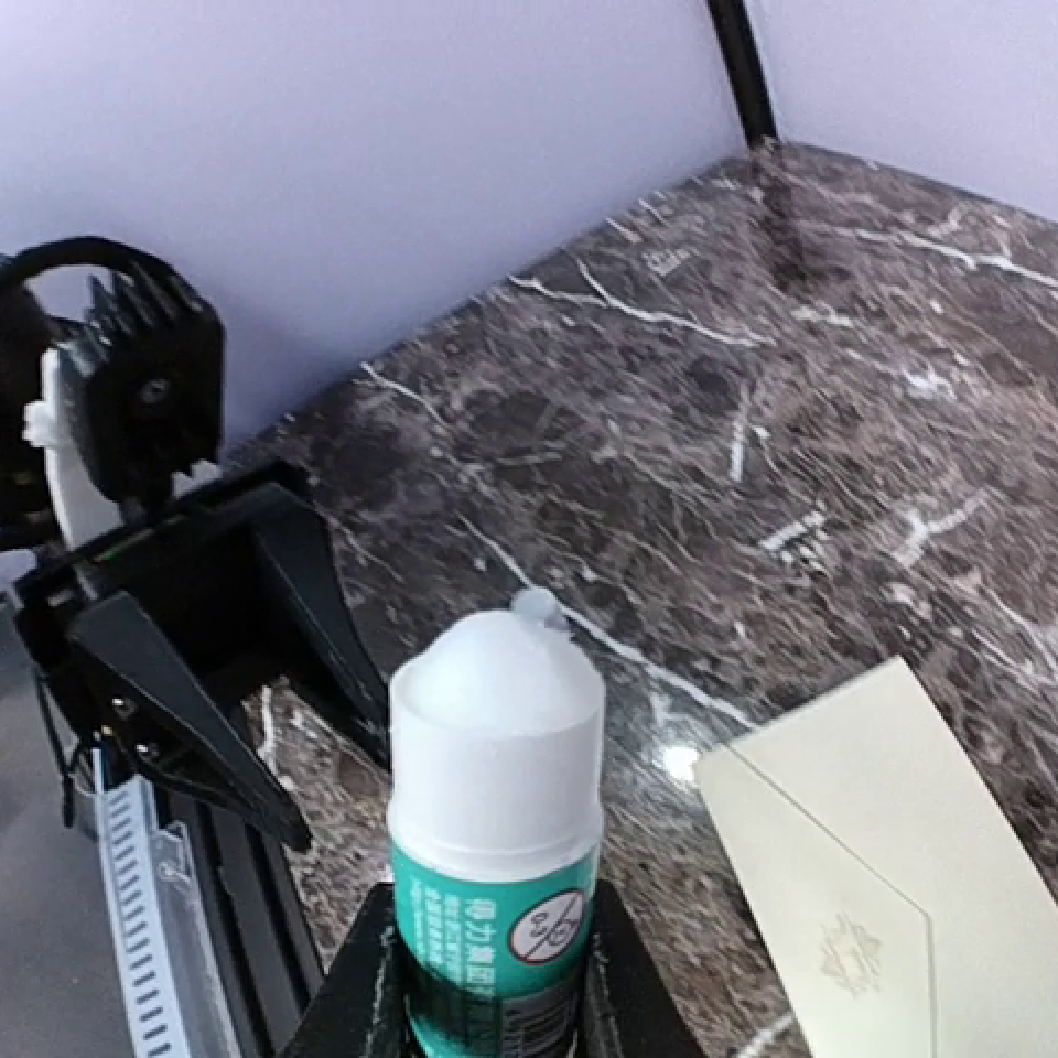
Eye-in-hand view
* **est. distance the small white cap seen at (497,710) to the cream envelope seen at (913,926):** 26.4 centimeters
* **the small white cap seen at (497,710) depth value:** 6.7 centimeters
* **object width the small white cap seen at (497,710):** 2.0 centimeters
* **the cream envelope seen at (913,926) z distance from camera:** 22.9 centimeters
